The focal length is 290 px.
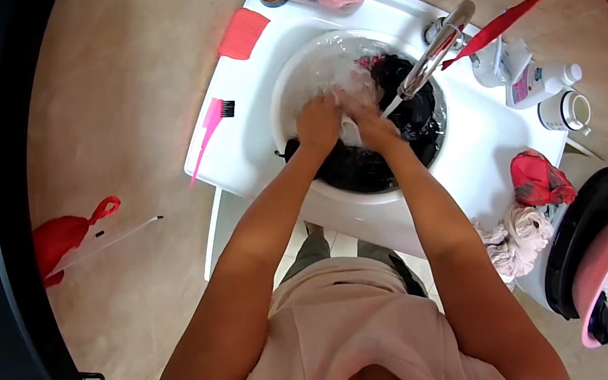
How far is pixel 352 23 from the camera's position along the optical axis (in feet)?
1.630

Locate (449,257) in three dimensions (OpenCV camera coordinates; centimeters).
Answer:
(19.0, 9.2, 34.0)

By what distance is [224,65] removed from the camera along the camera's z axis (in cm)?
54.4

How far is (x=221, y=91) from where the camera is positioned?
557 mm

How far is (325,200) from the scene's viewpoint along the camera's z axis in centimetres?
53.4

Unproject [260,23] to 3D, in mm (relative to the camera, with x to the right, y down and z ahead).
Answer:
(-101, -340, 521)

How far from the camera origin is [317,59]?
0.531m

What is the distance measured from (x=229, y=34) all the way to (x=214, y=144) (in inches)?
9.16

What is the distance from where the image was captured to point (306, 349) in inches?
10.02

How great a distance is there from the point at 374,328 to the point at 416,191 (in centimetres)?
21.3

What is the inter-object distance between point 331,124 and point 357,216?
0.574ft

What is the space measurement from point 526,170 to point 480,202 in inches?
6.49

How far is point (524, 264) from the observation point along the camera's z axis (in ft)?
1.517

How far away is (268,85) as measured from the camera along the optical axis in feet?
1.779

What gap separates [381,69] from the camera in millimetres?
532

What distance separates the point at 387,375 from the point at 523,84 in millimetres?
553

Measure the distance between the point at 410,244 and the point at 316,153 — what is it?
24.9 centimetres

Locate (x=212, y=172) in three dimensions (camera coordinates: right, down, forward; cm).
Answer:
(-19.4, -3.6, 58.5)
